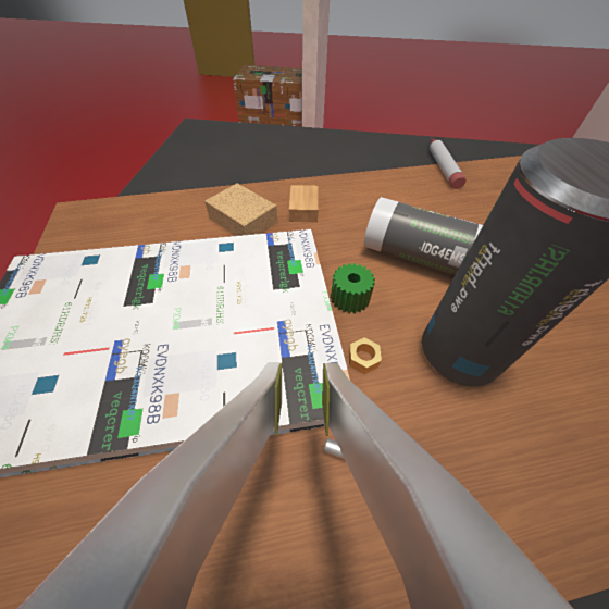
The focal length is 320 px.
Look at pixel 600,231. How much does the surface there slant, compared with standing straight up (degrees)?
0
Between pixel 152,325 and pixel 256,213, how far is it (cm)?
12.9
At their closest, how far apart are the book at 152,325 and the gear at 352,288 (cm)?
0.5
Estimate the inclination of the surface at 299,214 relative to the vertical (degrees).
3
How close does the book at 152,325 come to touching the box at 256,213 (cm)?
0.6
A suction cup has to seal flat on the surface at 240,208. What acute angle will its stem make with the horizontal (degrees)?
90
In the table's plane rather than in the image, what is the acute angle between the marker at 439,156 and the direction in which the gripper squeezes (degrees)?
87
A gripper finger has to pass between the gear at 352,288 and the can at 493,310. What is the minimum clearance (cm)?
4.4
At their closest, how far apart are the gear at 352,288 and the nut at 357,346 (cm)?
2.7
